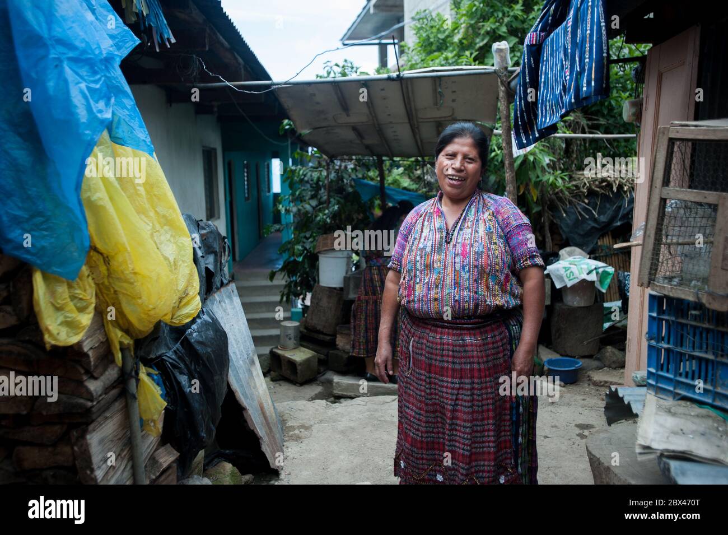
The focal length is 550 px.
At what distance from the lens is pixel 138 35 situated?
176 inches

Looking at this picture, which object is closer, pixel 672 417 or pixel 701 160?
pixel 672 417

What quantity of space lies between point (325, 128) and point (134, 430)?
14.3 ft

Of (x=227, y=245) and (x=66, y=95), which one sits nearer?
(x=66, y=95)

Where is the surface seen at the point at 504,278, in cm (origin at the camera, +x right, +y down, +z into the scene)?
(63, 5, 248)

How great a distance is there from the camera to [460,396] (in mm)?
2477

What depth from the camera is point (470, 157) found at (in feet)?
8.39

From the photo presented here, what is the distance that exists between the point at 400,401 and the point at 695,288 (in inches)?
54.9

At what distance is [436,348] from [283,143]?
8350mm

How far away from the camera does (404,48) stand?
46.0ft

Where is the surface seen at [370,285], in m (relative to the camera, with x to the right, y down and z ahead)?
(0.07, 0.20, 6.29)

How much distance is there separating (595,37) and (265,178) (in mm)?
14134

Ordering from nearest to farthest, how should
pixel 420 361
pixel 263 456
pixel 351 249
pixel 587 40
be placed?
1. pixel 420 361
2. pixel 587 40
3. pixel 263 456
4. pixel 351 249

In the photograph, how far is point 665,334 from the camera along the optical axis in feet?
7.16

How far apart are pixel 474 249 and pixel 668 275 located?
0.78 metres

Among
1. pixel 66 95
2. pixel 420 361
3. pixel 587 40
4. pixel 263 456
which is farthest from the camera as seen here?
pixel 263 456

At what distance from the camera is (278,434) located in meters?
4.23

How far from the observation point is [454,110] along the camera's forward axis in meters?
5.54

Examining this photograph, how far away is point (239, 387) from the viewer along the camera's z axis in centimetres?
386

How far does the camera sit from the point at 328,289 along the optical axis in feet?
23.2

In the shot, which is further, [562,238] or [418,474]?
[562,238]

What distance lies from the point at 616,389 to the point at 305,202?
6037 millimetres
